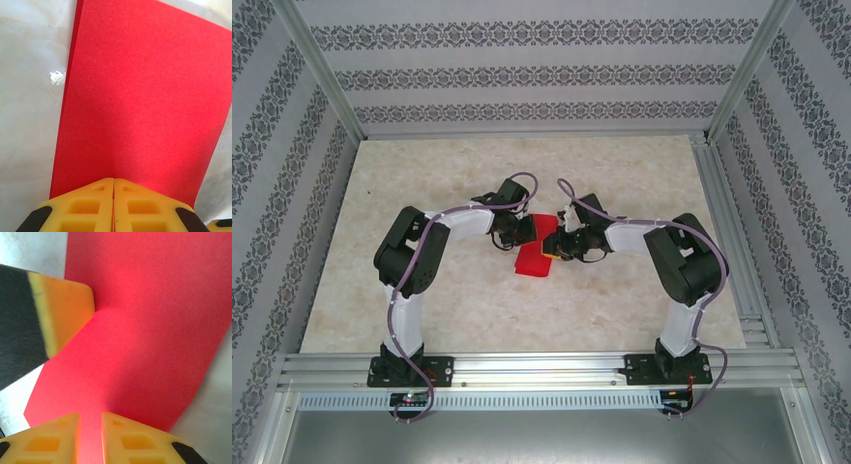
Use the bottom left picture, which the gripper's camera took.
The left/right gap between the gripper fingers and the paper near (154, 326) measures 2.6 cm to the right.
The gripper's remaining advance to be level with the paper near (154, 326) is 0.7 cm.
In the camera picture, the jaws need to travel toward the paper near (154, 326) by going up.
